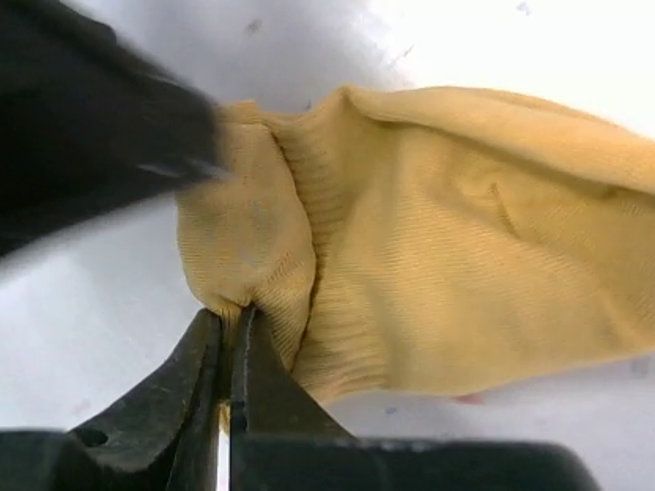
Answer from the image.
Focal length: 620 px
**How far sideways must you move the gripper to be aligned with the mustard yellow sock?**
42 mm right

